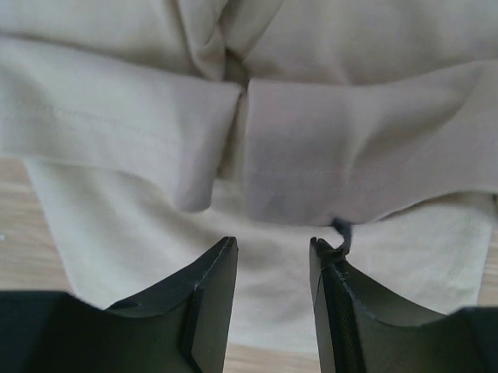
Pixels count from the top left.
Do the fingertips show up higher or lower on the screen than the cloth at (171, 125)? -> Lower
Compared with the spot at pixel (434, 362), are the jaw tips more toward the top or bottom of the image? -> Top
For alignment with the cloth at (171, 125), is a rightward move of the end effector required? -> No
